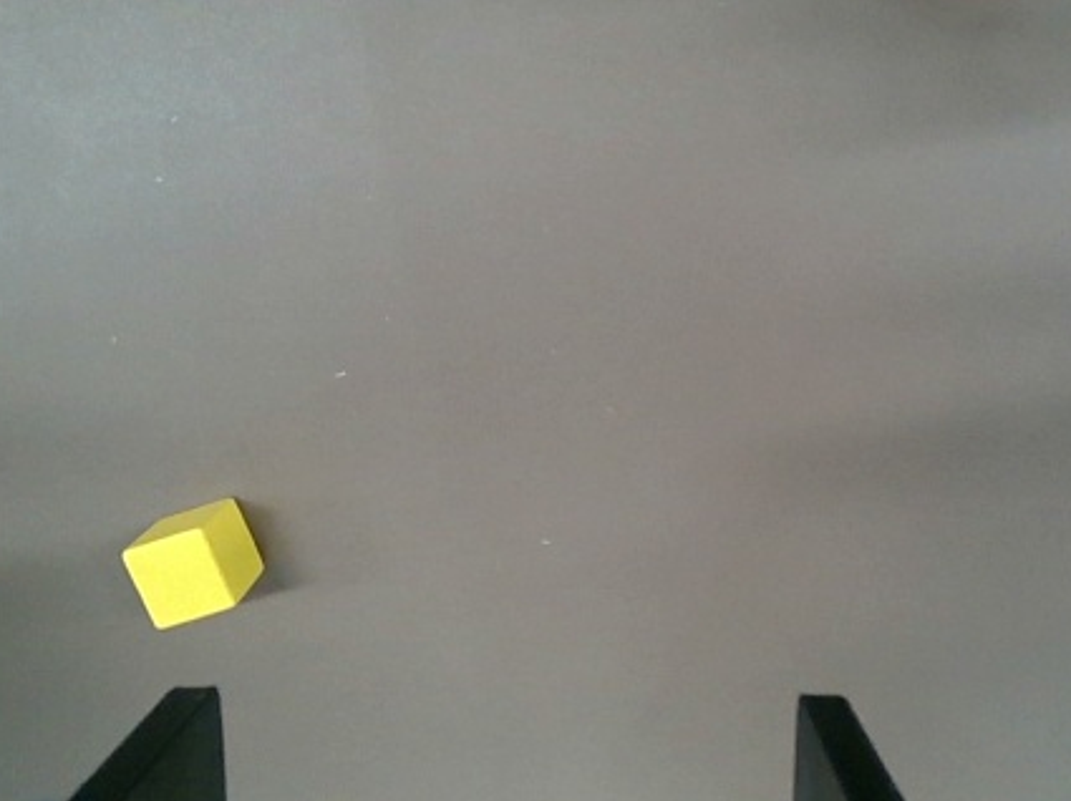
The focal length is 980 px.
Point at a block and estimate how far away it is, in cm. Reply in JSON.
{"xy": [192, 562], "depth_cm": 51.9}
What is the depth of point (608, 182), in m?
0.520
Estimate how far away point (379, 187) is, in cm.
52.4
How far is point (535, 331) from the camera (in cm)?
53.9
